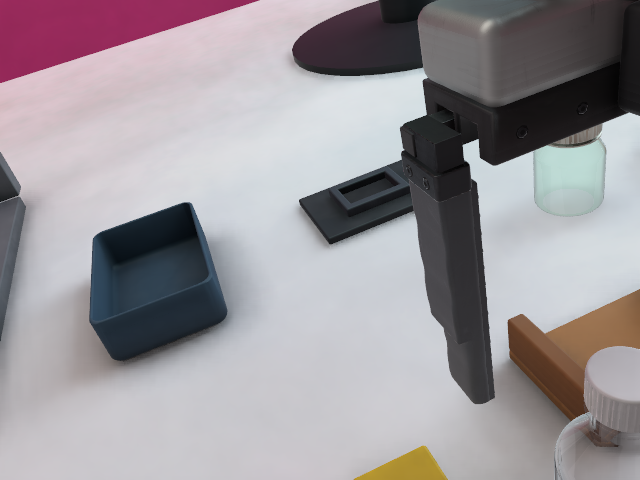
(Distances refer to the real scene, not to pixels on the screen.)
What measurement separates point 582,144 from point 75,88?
3.615ft

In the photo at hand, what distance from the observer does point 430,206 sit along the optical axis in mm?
216

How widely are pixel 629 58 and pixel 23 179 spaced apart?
86.0 centimetres

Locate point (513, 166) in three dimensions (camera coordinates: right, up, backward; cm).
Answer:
(19.3, 7.3, -57.2)

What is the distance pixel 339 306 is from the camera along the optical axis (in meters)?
0.46

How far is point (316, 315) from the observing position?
17.93 inches

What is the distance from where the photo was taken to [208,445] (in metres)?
0.38

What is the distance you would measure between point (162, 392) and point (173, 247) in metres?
0.20

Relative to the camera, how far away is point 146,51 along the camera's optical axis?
1.37 metres

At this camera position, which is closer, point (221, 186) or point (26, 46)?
point (221, 186)

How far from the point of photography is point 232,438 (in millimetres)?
375

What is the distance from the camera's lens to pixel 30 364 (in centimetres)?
48.7

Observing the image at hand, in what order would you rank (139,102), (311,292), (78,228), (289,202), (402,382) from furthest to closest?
(139,102) > (78,228) > (289,202) > (311,292) > (402,382)

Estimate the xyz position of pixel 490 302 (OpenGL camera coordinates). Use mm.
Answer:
(126, -46, -424)

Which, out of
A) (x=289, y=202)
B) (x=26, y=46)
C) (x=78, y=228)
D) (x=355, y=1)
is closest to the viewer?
(x=289, y=202)

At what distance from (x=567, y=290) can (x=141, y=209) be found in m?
0.48

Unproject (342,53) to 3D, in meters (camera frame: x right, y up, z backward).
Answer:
(0.037, 0.310, -0.952)

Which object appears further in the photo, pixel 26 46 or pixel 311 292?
pixel 26 46

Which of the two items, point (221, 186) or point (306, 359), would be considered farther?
point (221, 186)

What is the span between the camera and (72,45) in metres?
2.41

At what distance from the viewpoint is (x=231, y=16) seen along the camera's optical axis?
1482mm

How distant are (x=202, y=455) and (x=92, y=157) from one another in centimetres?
62.0

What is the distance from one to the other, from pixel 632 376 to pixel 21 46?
8.732ft
